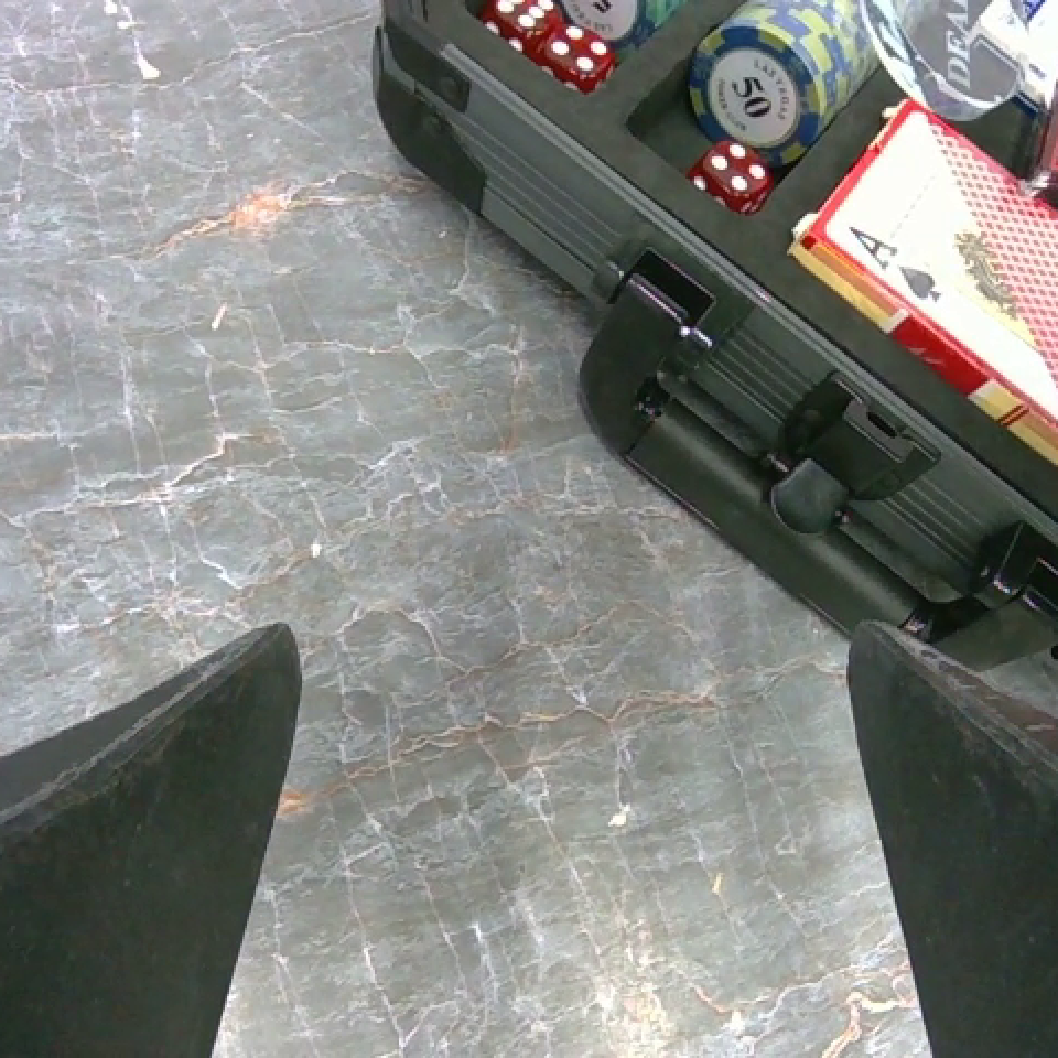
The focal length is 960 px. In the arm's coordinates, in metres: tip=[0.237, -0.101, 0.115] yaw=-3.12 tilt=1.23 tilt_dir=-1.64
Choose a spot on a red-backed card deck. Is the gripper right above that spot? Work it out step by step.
Red-backed card deck: pixel (1001, 296)
Where the gripper would land: (477, 738)
Error right in the picture ≈ 0.120 m
Error up in the picture ≈ 0.102 m
Picture right, in the arm's axes = (cos(yaw), sin(yaw)) = (cos(-3.12), sin(-3.12)) = (-1.000, -0.022)
Picture up, in the arm's axes = (-sin(yaw), cos(yaw)) = (0.022, -1.000)
Move = error right × picture right + error up × picture up = 0.120 × (-1.000, -0.022) + 0.102 × (0.022, -1.000) = (-0.118, -0.105) m
Target = tip + move = (0.237, -0.101) + (-0.118, -0.105) = (0.119, -0.206) m
Length of the move = √((-0.118)² + (-0.105)²) = 0.158 m
Lined up (within 0.02 m)? 0.158 ≥ 0.02, so no
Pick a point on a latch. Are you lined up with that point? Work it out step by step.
Latch: pixel (847, 457)
Where the gripper would land: (477, 738)
Error right in the picture ≈ 0.081 m
Error up in the picture ≈ 0.061 m
Picture right, in the arm's axes = (cos(yaw), sin(yaw)) = (cos(-3.12), sin(-3.12)) = (-1.000, -0.022)
Picture up, in the arm's axes = (-sin(yaw), cos(yaw)) = (0.022, -1.000)
Move = error right × picture right + error up × picture up = 0.081 × (-1.000, -0.022) + 0.061 × (0.022, -1.000) = (-0.080, -0.063) m
Target = tip + move = (0.237, -0.101) + (-0.080, -0.063) = (0.157, -0.164) m
Length of the move = √((-0.080)² + (-0.063)²) = 0.102 m
Lined up (within 0.02 m)? 0.102 ≥ 0.02, so no
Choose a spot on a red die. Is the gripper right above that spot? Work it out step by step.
Red die: pixel (730, 175)
Where the gripper would land: (477, 738)
Error right in the picture ≈ 0.054 m
Error up in the picture ≈ 0.137 m
Picture right, in the arm's axes = (cos(yaw), sin(yaw)) = (cos(-3.12), sin(-3.12)) = (-1.000, -0.022)
Picture up, in the arm's axes = (-sin(yaw), cos(yaw)) = (0.022, -1.000)
Move = error right × picture right + error up × picture up = 0.054 × (-1.000, -0.022) + 0.137 × (0.022, -1.000) = (-0.051, -0.138) m
Target = tip + move = (0.237, -0.101) + (-0.051, -0.138) = (0.186, -0.239) m
Length of the move = √((-0.051)² + (-0.138)²) = 0.147 m
Lined up (within 0.02 m)? 0.147 ≥ 0.02, so no
